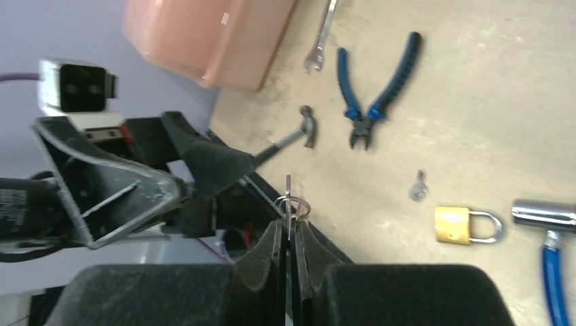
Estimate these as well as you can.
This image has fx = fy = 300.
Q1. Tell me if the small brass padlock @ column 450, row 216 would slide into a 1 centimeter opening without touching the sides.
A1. No

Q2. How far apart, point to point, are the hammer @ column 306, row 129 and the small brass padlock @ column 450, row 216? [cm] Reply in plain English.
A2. About 23.5 centimeters.

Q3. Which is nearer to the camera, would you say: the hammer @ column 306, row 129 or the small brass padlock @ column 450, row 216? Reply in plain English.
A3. The small brass padlock.

